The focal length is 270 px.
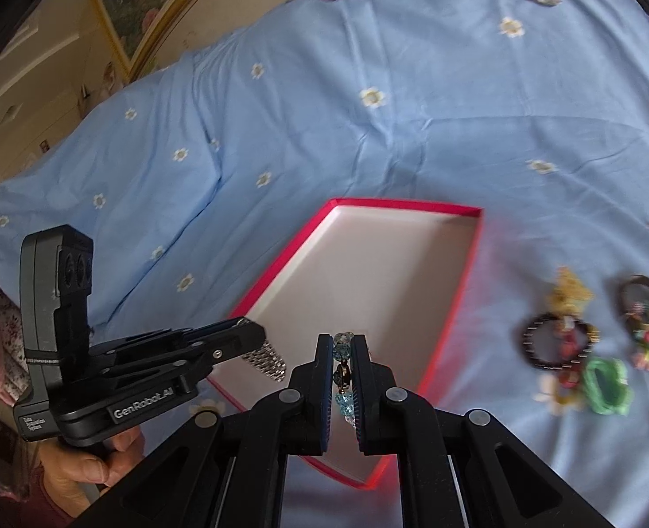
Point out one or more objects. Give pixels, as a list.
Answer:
- pastel bead bracelet (344, 366)

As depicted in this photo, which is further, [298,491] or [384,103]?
[384,103]

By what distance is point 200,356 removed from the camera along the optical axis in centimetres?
13.2

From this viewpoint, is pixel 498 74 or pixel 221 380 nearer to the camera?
pixel 221 380

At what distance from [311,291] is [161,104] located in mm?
883

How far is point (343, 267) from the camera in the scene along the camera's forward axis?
31.5cm

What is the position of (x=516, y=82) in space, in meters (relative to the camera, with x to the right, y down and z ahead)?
(0.321, -0.316, 0.299)

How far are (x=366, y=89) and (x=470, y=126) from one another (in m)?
0.208

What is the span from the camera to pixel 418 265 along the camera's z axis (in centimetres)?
27.1

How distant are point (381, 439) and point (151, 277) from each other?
0.693 m

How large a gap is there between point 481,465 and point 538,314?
0.197 m

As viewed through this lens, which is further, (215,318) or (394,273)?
(215,318)

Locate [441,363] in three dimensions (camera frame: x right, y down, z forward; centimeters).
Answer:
(9.1, 7.7, 19.0)

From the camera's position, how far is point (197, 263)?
51.9 cm

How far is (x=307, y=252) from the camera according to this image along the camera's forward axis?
14.12 inches

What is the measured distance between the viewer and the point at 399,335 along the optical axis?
225 millimetres

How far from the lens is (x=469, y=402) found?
0.155m

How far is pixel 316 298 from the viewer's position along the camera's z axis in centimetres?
29.8
